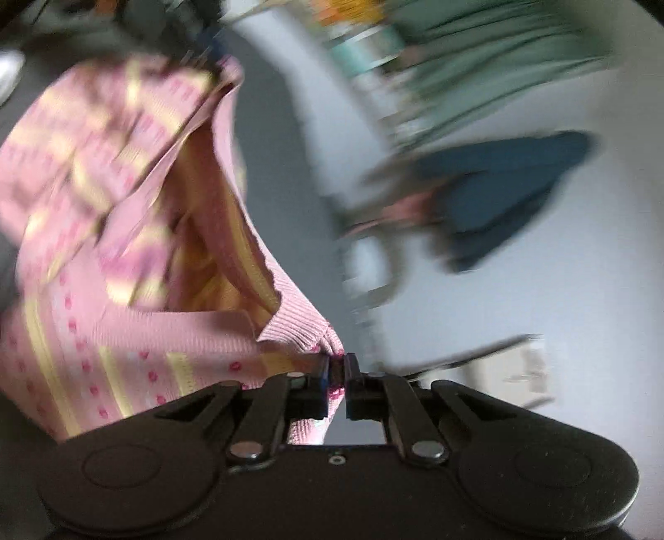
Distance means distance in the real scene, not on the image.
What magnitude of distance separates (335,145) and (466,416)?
1.243 metres

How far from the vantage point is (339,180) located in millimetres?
1400

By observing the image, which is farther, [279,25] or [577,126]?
[577,126]

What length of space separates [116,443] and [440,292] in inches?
65.15

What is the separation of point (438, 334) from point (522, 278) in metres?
0.555

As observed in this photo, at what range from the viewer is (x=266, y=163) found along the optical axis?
0.497 metres

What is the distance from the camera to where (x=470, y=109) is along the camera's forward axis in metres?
1.163

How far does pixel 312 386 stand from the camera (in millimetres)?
96

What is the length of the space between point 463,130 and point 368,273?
83.2cm

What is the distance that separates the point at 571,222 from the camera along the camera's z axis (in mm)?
1276

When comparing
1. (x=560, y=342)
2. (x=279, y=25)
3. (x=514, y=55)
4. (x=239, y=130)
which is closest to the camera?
(x=239, y=130)

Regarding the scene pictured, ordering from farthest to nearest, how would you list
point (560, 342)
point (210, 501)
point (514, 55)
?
point (560, 342)
point (514, 55)
point (210, 501)

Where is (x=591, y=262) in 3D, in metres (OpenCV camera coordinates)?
(1.351, -0.137, 1.234)

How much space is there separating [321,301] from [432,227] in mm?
1214

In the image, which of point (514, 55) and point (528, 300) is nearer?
point (514, 55)

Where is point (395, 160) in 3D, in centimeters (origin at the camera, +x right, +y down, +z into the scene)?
(26.9, -59.8, 134.0)

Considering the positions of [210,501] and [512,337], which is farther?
[512,337]

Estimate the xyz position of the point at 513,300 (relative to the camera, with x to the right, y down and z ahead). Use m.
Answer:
(0.924, 0.061, 1.442)

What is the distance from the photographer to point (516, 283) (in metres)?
1.431

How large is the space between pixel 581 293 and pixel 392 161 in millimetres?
1211

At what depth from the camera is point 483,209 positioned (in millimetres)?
1197

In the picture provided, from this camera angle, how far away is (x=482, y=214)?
121.1 centimetres

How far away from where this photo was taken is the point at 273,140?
0.540 m
